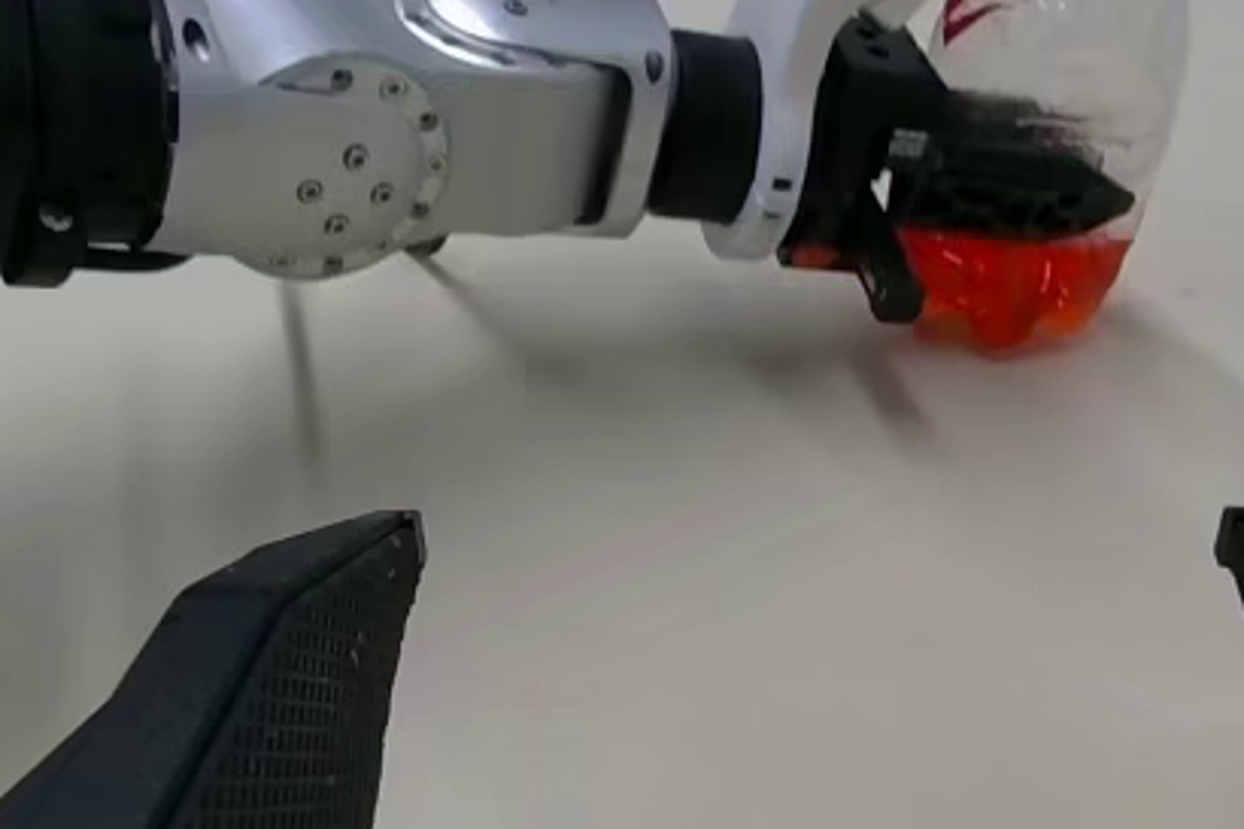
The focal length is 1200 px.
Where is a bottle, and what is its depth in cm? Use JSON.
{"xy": [1066, 22], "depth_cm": 29.9}
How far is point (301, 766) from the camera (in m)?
0.07
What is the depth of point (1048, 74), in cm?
30.5
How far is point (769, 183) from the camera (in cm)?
30.6
